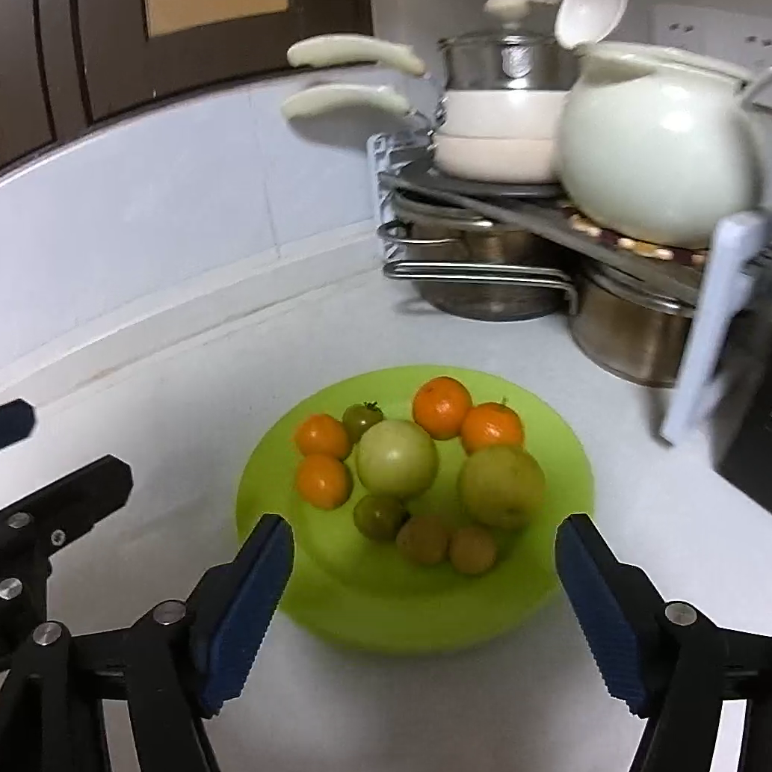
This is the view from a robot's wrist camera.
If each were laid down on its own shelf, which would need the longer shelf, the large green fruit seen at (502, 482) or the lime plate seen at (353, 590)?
the lime plate

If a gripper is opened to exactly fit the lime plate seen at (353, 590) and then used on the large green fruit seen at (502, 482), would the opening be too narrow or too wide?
too wide

